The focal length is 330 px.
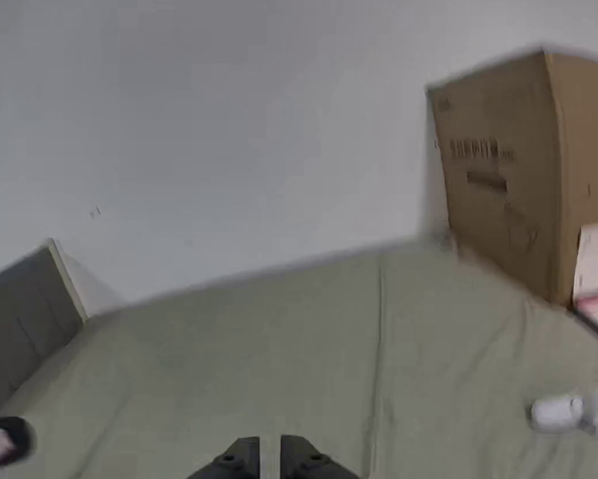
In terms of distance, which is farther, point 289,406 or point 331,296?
point 331,296

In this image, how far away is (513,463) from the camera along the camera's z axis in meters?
0.280

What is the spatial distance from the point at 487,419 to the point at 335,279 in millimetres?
611

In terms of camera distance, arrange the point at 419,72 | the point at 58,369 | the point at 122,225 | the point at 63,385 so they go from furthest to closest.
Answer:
the point at 122,225 > the point at 419,72 > the point at 58,369 > the point at 63,385

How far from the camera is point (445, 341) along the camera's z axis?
0.544 m

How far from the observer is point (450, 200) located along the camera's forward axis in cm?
107.6

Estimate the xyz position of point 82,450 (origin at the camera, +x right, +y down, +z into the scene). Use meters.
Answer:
(-0.399, 0.373, 0.425)

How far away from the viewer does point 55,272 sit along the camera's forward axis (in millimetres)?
1083

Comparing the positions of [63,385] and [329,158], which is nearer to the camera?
[63,385]

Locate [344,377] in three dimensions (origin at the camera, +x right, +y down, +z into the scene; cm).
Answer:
(8.0, 22.9, 51.4)

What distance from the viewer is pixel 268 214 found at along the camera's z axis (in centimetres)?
112.6

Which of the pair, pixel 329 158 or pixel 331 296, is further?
pixel 329 158

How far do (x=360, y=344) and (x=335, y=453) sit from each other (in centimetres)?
25.4

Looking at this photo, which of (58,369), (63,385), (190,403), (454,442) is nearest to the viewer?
(454,442)

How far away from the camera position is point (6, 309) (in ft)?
2.557

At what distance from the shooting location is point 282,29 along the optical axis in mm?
961

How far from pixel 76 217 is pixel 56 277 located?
0.260 metres

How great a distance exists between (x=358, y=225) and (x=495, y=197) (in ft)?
1.588

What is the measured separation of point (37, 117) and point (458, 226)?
161.9cm

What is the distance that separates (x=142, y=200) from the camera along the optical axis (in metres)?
1.103

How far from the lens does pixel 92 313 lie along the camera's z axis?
47.57 inches

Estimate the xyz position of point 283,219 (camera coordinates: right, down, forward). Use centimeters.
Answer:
(-5.2, -6.8, 113.2)

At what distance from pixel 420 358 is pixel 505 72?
24.27 inches
